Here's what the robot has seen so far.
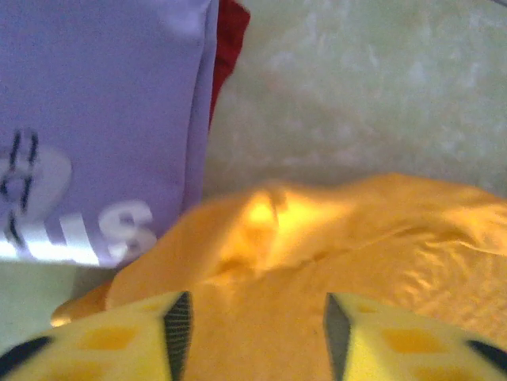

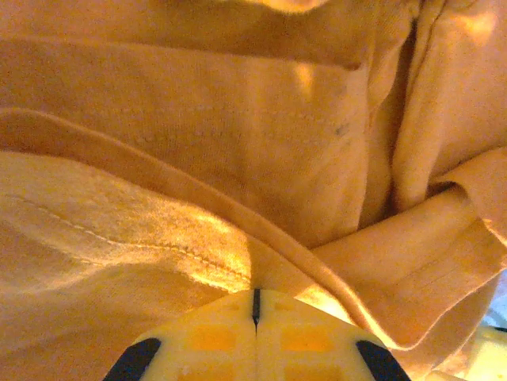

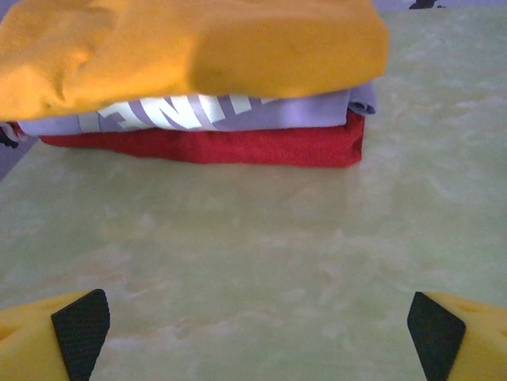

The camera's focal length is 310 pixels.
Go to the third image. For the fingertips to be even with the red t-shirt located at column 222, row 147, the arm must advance 12 centimeters.
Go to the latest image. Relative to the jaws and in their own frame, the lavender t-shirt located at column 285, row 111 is 1 centimeter right, 3 centimeters up and 10 centimeters forward.
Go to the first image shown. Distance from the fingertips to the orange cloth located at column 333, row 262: 20 centimeters.
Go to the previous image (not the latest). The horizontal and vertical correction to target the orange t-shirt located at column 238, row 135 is 1 centimeter left and 4 centimeters up.
